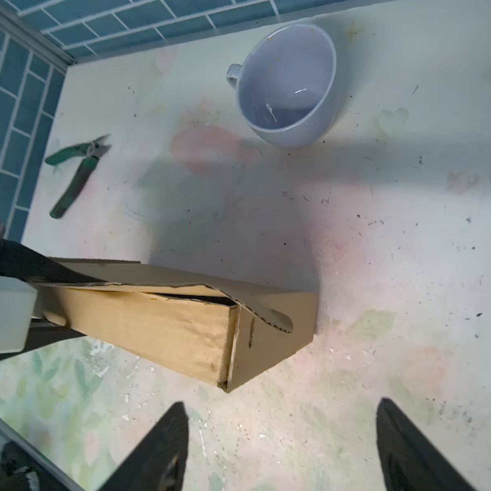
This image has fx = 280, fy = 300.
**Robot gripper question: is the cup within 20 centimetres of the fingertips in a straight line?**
Nope

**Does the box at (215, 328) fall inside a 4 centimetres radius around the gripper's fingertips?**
Nope

